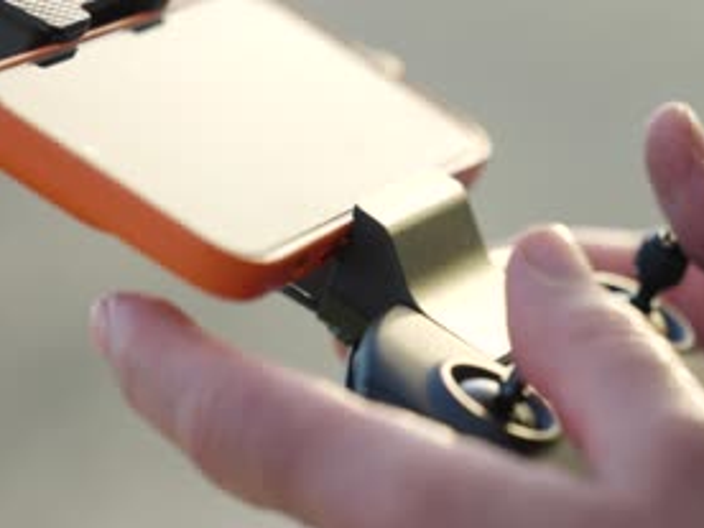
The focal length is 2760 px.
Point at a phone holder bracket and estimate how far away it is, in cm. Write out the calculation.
Position in the image: (411, 266)
Edges: (292, 284), (501, 271)
Span in the image = sqrt((501 - 292)^2 + (284 - 271)^2) = 209 px
True span: about 4.6 cm
Depth = focal length * true span / span in the image = 2760 * 4.6 / 209 = 60.7 cm
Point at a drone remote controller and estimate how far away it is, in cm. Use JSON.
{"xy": [473, 355], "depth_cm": 58.0}
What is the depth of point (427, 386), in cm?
56.1
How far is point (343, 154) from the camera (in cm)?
62.4
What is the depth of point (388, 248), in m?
0.593
